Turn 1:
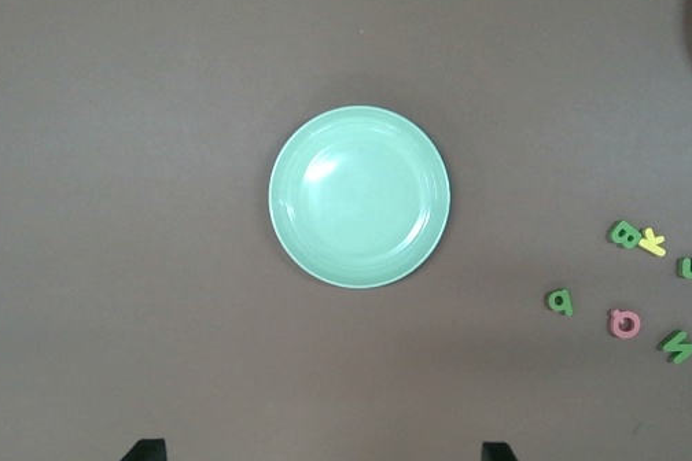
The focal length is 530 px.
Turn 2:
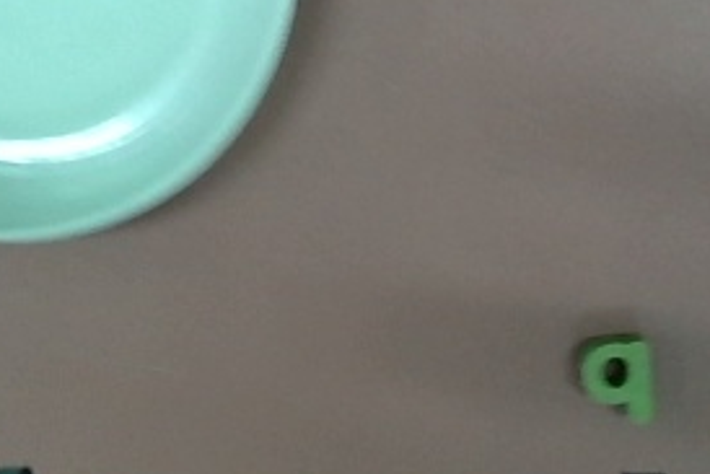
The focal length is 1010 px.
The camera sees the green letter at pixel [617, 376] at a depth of 37.0cm.
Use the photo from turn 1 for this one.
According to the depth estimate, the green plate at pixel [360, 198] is 60.8cm from the camera.
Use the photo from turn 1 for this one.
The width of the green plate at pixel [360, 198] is 20.1cm.
